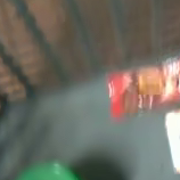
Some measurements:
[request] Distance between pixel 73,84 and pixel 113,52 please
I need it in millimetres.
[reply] 66 millimetres
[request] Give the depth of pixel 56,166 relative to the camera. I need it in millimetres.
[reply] Approximately 326 millimetres.
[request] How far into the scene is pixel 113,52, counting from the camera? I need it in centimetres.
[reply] About 38.7 centimetres.
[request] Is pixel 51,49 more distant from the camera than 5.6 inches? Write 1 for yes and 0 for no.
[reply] 1
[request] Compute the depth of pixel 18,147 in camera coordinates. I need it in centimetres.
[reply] Estimated at 41.9 centimetres.
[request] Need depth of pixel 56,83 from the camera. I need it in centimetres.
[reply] 41.6 centimetres or so.
